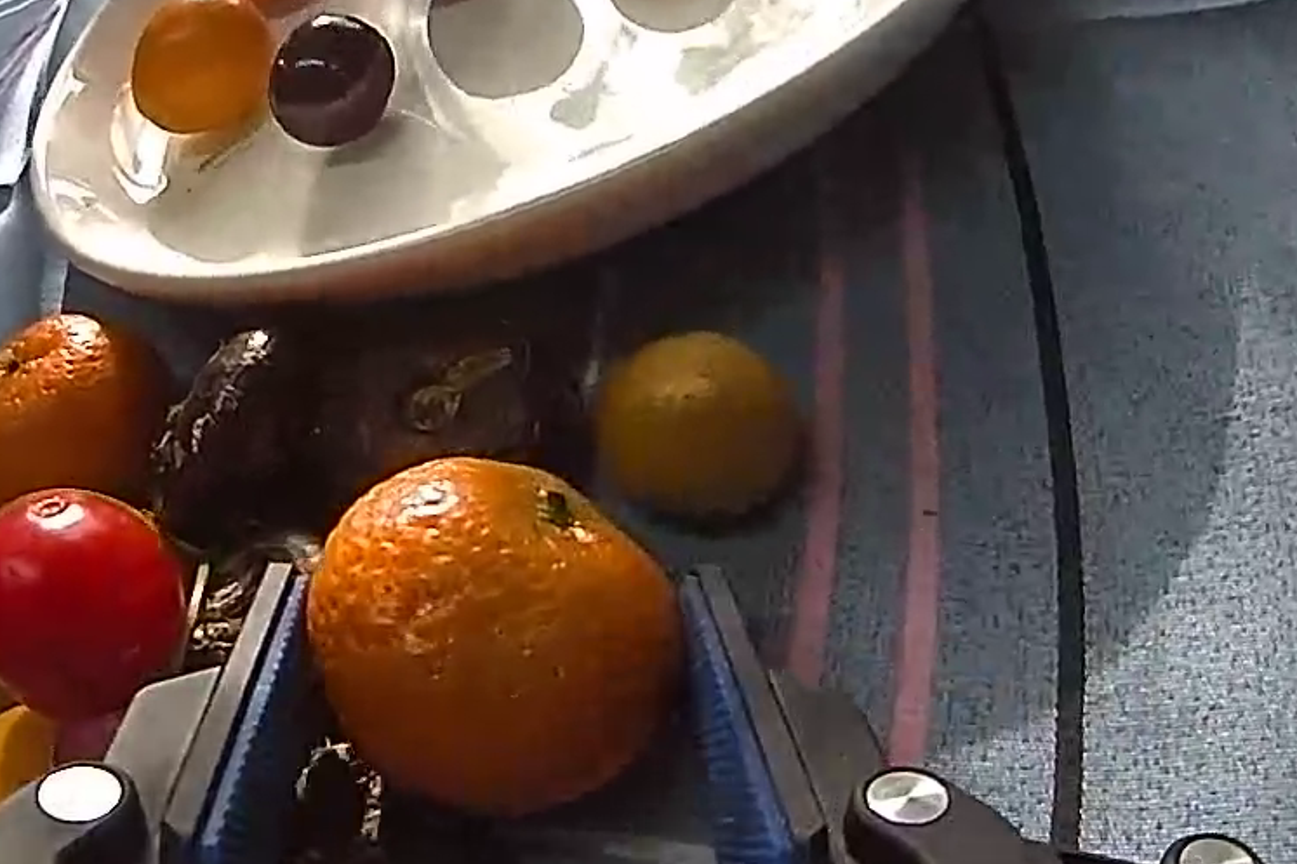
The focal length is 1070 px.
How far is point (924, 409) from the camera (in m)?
0.144
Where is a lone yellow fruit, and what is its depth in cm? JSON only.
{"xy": [698, 428], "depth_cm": 13.4}
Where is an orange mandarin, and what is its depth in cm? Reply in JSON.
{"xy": [492, 635], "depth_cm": 10.6}
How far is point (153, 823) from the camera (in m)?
0.078
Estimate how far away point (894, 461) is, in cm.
14.1
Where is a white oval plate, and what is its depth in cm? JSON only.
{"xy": [492, 252], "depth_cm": 15.6}
